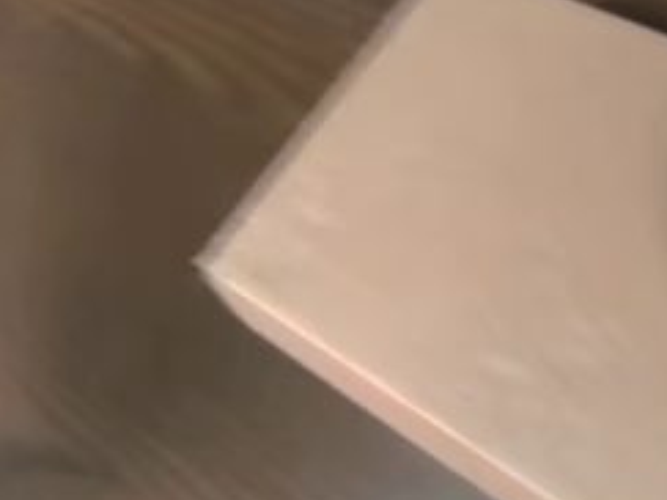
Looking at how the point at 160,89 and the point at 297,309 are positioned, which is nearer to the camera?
the point at 297,309

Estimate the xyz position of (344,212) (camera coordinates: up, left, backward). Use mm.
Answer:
(11, -4, -272)

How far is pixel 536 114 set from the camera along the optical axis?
0.262m

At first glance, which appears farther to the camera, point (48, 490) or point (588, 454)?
point (48, 490)

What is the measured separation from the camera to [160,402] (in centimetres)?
42.4

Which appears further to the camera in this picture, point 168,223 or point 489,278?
point 168,223

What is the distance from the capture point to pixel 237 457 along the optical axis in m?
0.395

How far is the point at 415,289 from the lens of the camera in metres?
0.252

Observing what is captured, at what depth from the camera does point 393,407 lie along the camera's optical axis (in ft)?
0.812

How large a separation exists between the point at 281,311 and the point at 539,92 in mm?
101

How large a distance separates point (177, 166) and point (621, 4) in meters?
0.230

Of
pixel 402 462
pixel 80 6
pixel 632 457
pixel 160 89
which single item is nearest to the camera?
pixel 632 457

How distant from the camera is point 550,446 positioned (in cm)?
22.0

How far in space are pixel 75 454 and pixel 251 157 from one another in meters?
0.162

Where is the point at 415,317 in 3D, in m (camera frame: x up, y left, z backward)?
(-0.019, -0.024, -0.249)

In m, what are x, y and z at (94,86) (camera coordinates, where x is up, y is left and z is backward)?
(0.089, 0.127, -0.509)

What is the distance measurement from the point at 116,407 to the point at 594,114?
0.276 meters

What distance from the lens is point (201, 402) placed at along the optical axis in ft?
1.357

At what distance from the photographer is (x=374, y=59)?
0.293m

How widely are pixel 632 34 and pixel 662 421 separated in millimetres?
120

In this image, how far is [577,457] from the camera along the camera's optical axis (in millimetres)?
216

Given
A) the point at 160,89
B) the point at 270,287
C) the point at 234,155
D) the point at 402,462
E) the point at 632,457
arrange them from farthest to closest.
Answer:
the point at 160,89
the point at 234,155
the point at 402,462
the point at 270,287
the point at 632,457

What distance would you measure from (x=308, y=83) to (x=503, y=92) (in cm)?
18.7
